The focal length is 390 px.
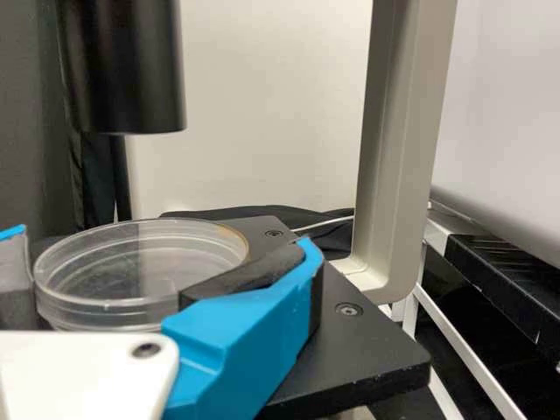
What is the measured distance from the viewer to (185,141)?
37.13 inches

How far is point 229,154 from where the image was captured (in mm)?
960

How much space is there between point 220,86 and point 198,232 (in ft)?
2.506

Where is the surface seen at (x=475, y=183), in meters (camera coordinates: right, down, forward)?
(0.152, -0.018, 0.304)

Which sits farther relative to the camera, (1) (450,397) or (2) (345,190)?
(2) (345,190)

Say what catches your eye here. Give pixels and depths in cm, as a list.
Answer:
- petri dish (132, 255): 19.4 cm

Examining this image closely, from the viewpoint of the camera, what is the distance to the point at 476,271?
0.301 m

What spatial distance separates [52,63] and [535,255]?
88.8 centimetres

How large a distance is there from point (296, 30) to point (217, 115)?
0.260 meters

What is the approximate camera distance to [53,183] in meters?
0.807

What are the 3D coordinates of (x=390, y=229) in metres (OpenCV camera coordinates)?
(0.062, 0.012, 0.215)

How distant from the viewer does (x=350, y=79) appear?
0.932 m

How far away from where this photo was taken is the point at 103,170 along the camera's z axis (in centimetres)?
89.5

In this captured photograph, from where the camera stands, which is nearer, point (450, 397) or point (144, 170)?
point (450, 397)

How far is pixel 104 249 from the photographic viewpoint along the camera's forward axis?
0.632 feet

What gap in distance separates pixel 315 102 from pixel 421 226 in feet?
2.523

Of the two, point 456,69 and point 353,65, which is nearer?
point 456,69

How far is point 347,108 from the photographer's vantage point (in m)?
0.951
